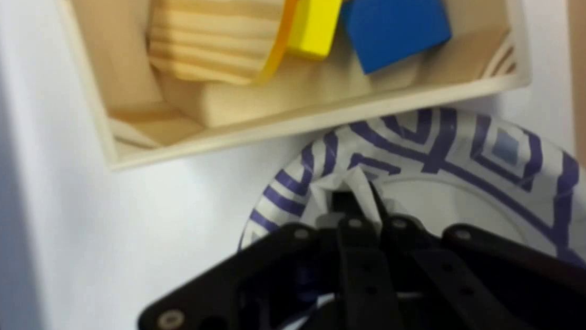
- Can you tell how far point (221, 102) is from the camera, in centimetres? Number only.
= 17.1
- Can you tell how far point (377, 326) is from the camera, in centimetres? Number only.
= 7.6
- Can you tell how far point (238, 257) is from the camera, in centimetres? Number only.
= 10.8
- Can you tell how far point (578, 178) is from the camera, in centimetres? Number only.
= 14.7
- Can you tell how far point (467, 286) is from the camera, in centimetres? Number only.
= 9.2
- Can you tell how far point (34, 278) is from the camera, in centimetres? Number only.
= 18.7
